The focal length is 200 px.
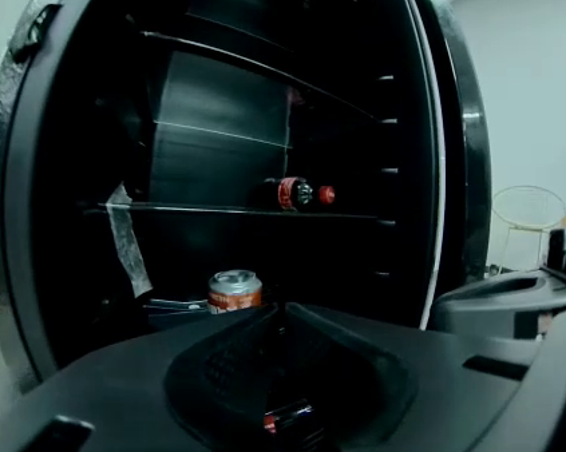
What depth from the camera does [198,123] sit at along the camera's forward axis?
0.333 m

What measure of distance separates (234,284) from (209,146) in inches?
10.54

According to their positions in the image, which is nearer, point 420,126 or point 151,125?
point 420,126

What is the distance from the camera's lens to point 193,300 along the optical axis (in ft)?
1.223

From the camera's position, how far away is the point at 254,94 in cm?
38.0

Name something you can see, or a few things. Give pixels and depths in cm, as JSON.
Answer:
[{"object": "red cap", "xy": [328, 194], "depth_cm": 31.8}, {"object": "can", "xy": [234, 292], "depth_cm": 21.5}]

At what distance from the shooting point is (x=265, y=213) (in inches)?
7.05

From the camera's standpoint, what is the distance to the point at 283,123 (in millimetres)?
422

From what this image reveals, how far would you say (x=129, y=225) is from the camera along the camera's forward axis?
12.7cm

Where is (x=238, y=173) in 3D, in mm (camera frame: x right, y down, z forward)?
(-89, -106, 389)

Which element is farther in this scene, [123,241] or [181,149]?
[181,149]

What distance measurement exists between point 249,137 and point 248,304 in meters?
0.322

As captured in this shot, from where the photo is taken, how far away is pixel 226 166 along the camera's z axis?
374 mm

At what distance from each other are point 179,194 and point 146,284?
0.231m

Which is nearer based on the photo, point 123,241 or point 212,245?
point 123,241

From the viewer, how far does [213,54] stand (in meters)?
0.133

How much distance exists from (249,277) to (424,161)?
0.255 m

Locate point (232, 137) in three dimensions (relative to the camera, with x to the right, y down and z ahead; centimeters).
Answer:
(-10.1, -17.7, 37.1)
